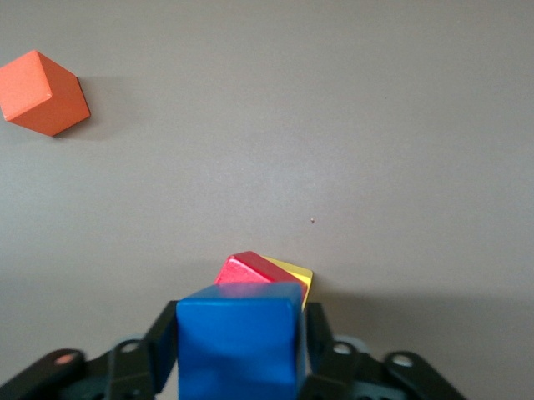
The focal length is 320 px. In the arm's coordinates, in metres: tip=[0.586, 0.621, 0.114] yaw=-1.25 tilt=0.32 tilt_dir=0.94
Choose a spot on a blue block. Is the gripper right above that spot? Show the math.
Blue block: at (240, 342)
Going straight down, the gripper lands at: (247, 318)
Gap right in the image ≈ 0.004 m
Gap up in the image ≈ -0.003 m
Image right, in the arm's axes = (cos(yaw), sin(yaw)) = (cos(-1.25), sin(-1.25)) = (0.315, -0.949)
Image up, in the arm's axes = (-sin(yaw), cos(yaw)) = (0.949, 0.315)
Move = gap right × image right + gap up × image up = 0.004 × (0.315, -0.949) + (-0.003) × (0.949, 0.315) = (-0.002, -0.005) m
Target = tip + move = (0.586, 0.621) + (-0.002, -0.005) = (0.584, 0.616) m
Length of the move = √((-0.002)² + (-0.005)²) = 0.005 m
Lined up (within 0.02 m)? 0.005 < 0.02, so yes
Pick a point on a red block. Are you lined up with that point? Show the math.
Red block: at (247, 270)
Going straight down, the gripper lands at: (247, 318)
Gap right in the image ≈ -0.005 m
Gap up in the image ≈ 0.023 m
Image right, in the arm's axes = (cos(yaw), sin(yaw)) = (cos(-1.25), sin(-1.25)) = (0.315, -0.949)
Image up, in the arm's axes = (-sin(yaw), cos(yaw)) = (0.949, 0.315)
Move = gap right × image right + gap up × image up = -0.005 × (0.315, -0.949) + 0.023 × (0.949, 0.315) = (0.020, 0.012) m
Target = tip + move = (0.586, 0.621) + (0.020, 0.012) = (0.606, 0.633) m
Length of the move = √(0.020² + 0.012²) = 0.023 m
Lined up (within 0.02 m)? 0.023 ≥ 0.02, so no
